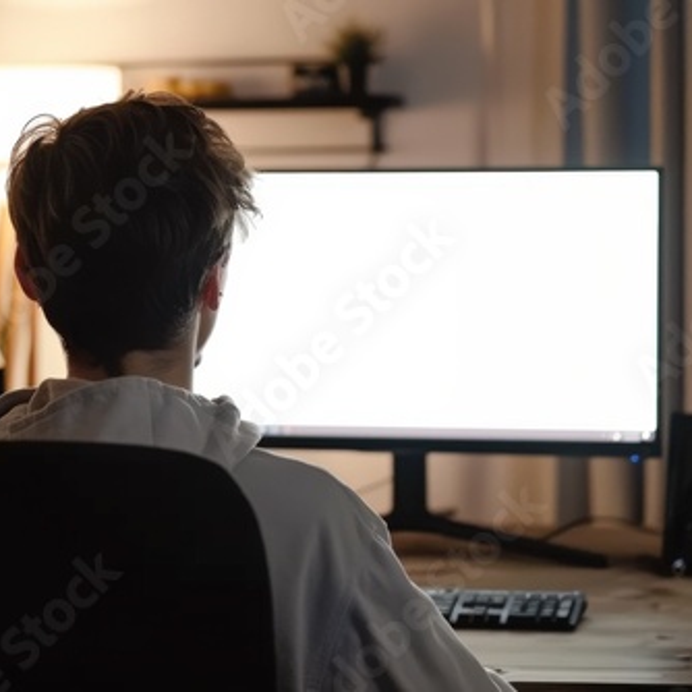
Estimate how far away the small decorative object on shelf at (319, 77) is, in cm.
266.8
